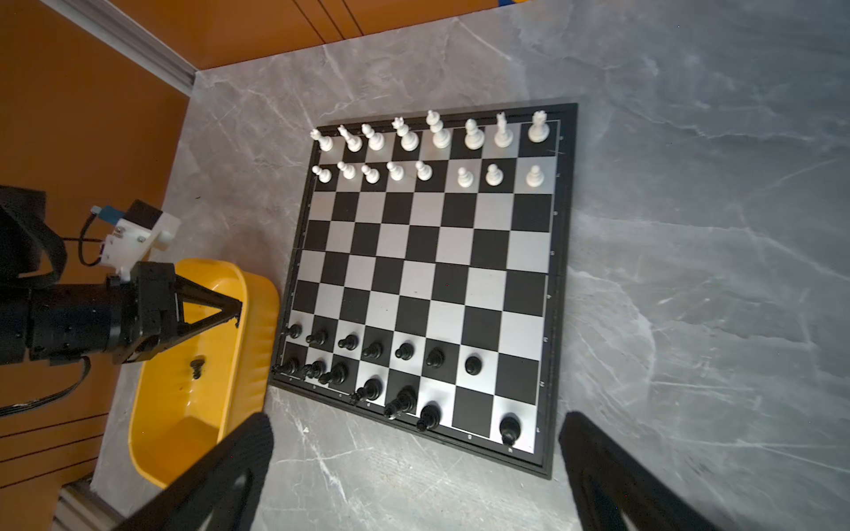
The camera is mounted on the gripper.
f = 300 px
If someone wants the gripper to touch the black chessman near <370, 391>, which way, right or left, should they move it in the camera's view?
=> left
Were the black chessman near <370, 391> dragged directly toward the gripper, would it drift right or left in this view?
=> right
